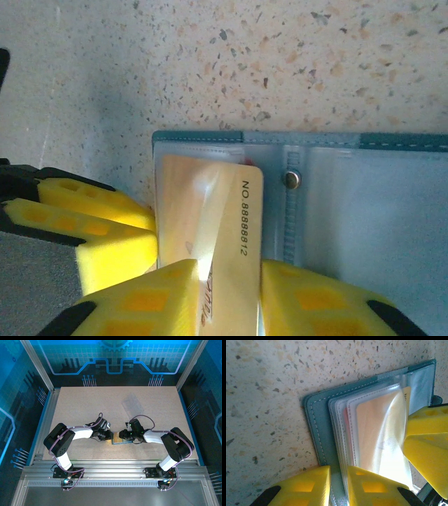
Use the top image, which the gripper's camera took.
| measured depth of the credit card at pixel (x=238, y=231) | 9 centimetres |
